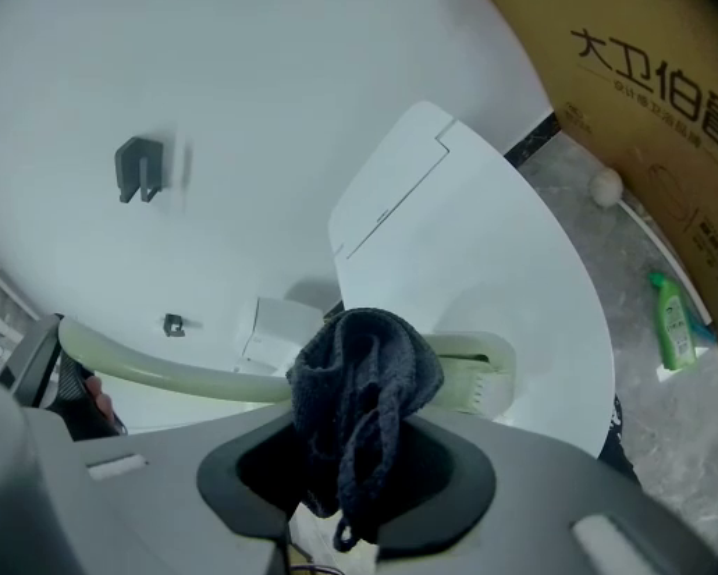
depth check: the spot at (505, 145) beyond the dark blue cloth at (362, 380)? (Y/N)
Y

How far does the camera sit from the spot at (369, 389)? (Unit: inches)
Roughly 2.6 in

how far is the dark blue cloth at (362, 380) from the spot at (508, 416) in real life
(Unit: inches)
Roughly 8.8 in

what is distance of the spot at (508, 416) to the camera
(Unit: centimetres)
Roughly 17.8 cm

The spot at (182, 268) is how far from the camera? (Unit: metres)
Roughly 0.780 m

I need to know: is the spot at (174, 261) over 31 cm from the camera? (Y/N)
Y

